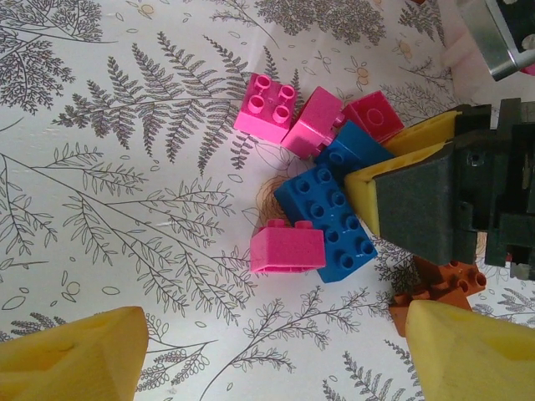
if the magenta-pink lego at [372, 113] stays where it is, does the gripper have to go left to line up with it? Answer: No
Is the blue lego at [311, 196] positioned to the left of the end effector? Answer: No
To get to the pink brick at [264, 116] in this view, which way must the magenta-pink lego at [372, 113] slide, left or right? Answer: Left
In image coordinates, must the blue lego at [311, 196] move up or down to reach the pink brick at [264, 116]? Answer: Up
